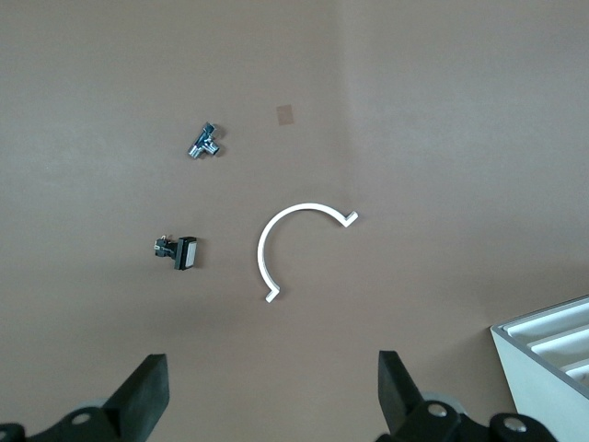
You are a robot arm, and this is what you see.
Find out if the spot at pixel (459, 309) is farther than 20 cm from the camera
Answer yes or no. -> Yes.
Please compute the straight-line distance between the spot at pixel (459, 309) and the spot at pixel (267, 147). -> 41.0 cm.
The spot at pixel (276, 118) is how far from the camera? -> 55.9 cm.
Compute the depth of the spot at pixel (240, 391) in camera coordinates. -> 60.4 cm.
How far away does the spot at pixel (95, 227) sit from the point where this was shot? -> 58.0 cm.
